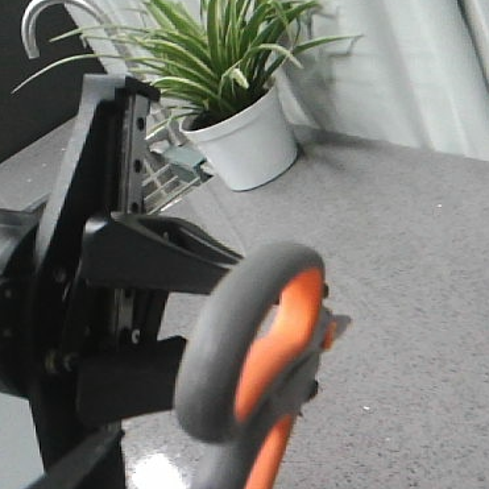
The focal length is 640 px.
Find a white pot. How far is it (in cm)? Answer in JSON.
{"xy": [249, 148], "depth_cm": 106.6}
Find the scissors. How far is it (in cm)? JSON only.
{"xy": [231, 388], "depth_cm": 10.8}
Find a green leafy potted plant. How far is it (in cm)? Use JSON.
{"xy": [214, 62], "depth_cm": 102.7}
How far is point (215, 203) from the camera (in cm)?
113.3
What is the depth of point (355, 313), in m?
0.705
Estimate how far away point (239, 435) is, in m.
0.121
